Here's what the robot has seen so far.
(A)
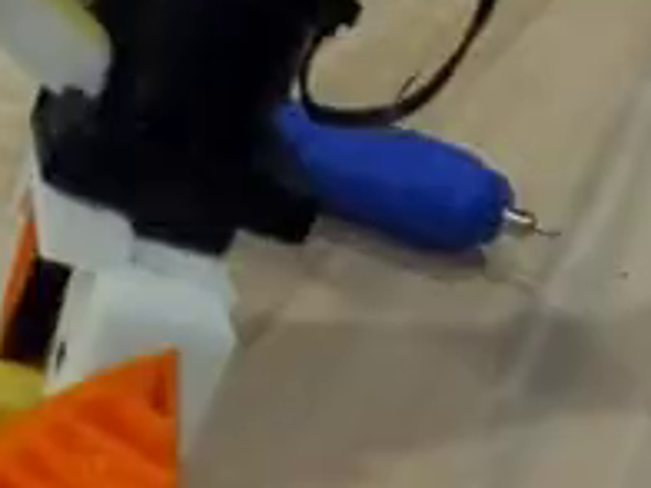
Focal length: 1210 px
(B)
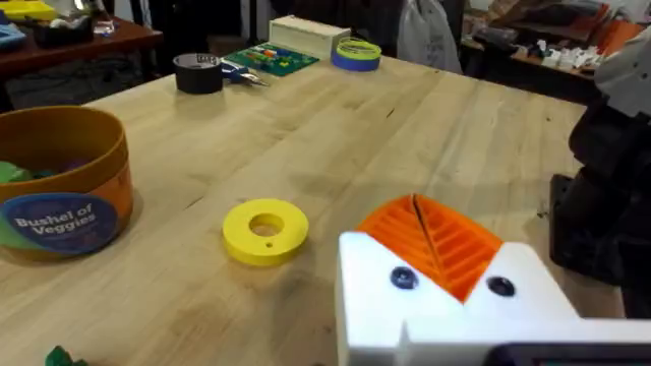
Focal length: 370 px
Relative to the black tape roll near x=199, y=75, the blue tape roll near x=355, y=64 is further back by 201 mm.
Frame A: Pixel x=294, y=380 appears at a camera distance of 460 mm.
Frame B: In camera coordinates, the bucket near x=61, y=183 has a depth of 294 mm.
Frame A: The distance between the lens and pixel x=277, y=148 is 303 mm.
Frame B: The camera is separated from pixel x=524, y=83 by 1620 mm.
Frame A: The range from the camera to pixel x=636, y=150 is 680 mm.
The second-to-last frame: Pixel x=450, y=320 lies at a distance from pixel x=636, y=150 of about 218 mm.
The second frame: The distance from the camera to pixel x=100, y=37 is 1214 mm.
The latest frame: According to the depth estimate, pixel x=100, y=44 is 1169 mm from the camera.
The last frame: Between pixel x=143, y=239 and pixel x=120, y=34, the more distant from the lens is pixel x=120, y=34.
